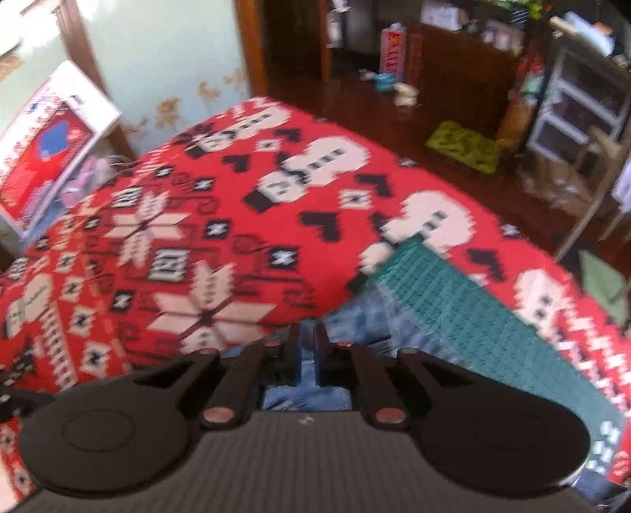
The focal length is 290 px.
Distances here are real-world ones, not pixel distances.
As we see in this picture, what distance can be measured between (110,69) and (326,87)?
1.218m

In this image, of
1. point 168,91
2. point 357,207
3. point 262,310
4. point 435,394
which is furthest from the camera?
point 168,91

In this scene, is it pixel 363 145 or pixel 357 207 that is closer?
pixel 357 207

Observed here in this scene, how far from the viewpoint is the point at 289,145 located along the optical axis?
31.6 centimetres

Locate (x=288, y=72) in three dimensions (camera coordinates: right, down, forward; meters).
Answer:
(-0.132, -1.310, 1.742)

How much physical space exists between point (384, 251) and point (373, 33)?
6.921ft

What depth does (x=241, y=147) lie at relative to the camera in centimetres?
31.8

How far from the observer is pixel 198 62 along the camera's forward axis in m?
1.016

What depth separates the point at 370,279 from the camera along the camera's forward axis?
213 mm

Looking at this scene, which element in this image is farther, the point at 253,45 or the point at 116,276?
the point at 253,45

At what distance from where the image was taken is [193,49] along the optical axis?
0.954m

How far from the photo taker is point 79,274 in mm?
228

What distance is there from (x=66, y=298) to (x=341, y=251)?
0.877 ft

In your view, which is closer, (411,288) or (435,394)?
(435,394)

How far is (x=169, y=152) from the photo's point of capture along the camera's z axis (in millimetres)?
328

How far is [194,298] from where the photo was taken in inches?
8.30

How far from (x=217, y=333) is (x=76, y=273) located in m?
0.180

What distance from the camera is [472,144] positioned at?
43.10 inches

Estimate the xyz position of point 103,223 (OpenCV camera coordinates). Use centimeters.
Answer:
(-22.5, -4.1, 26.6)

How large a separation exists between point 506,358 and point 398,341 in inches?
3.62

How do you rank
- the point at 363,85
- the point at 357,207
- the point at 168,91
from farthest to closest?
the point at 363,85 → the point at 168,91 → the point at 357,207

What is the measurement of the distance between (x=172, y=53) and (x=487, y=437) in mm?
1383

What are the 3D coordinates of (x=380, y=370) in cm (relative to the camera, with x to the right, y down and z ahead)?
(2.0, 3.0, 7.5)
